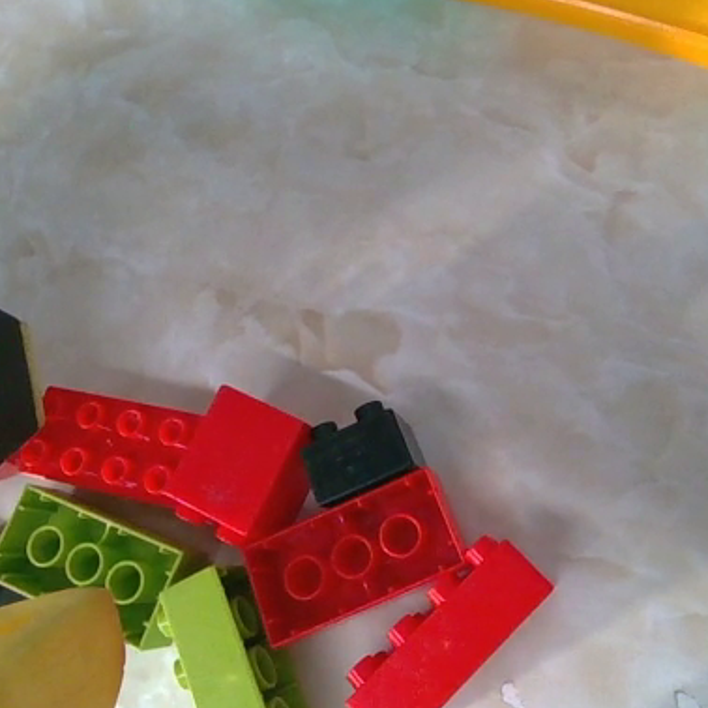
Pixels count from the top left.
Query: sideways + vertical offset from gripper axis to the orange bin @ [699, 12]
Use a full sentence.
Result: The sideways and vertical offset from the gripper's axis to the orange bin @ [699, 12] is 3.4 inches to the right and 2.6 inches up.
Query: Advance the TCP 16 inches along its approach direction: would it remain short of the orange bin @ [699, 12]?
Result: no
